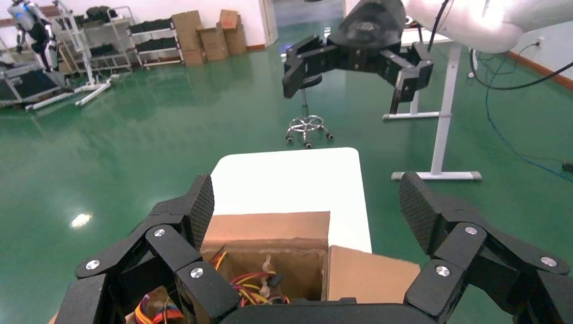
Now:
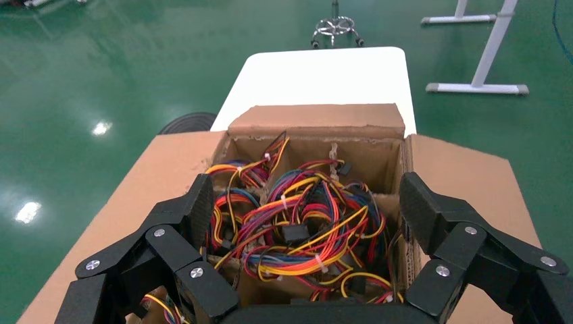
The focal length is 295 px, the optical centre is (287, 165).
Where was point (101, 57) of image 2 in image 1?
[90, 153]
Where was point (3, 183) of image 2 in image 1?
out of view
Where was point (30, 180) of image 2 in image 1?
out of view
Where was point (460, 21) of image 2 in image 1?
[415, 117]
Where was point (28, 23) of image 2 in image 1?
[25, 123]
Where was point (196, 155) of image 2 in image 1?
hidden
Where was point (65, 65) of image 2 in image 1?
[53, 160]
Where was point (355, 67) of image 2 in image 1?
[315, 166]
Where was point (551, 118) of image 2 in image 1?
[506, 201]
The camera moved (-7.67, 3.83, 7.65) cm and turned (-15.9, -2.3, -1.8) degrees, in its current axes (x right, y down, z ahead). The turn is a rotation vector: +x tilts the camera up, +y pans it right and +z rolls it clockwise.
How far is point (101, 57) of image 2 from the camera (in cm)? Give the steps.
Same point in image 1: (90, 153)
Lens distortion: small
With the camera's turn undone = (90, 153) rotated by (15.9, 2.3, 1.8) degrees = (98, 63)
Disparity in y = 63 - 57 = 6 px, too small to triangulate
Depth by eye ≈ 276.1 cm
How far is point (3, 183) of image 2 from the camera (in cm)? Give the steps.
Same point in image 1: out of view, so can't triangulate
Depth by eye ≈ 182.2 cm
